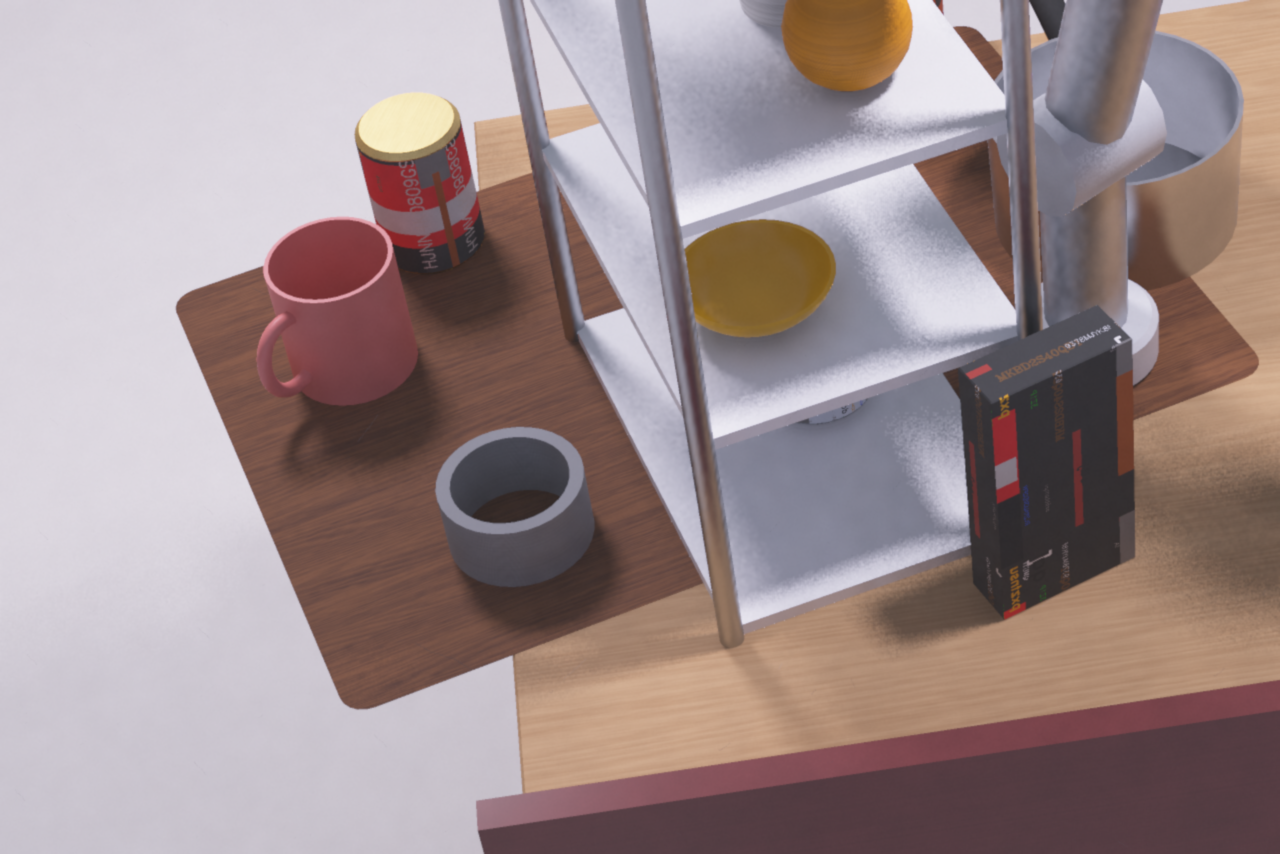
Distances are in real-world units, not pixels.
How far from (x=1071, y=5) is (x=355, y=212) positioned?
152.4 centimetres

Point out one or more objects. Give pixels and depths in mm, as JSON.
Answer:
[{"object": "box", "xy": [1049, 460], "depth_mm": 1659}, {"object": "can", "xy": [420, 181], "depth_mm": 1968}]

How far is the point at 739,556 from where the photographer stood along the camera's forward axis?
70.23 inches

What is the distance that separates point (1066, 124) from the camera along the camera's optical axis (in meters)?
1.721

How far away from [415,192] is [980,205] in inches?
15.43

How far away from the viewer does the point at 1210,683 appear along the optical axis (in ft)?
5.497

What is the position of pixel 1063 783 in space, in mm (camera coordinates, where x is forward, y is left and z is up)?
(1514, -222, -187)

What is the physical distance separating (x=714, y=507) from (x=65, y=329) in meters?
1.493

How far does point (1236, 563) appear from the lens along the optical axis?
1.740 meters

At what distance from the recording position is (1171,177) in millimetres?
1857

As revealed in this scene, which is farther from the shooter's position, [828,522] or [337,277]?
[337,277]

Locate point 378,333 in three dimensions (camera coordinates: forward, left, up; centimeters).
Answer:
(191.2, 17.3, 6.2)

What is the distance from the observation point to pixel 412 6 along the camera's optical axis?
333.7 cm

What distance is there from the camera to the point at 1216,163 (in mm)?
1874

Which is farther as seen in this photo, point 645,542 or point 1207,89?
point 1207,89

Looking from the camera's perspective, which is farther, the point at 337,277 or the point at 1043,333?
the point at 337,277

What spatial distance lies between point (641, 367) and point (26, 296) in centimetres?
130.5

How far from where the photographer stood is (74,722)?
2602mm
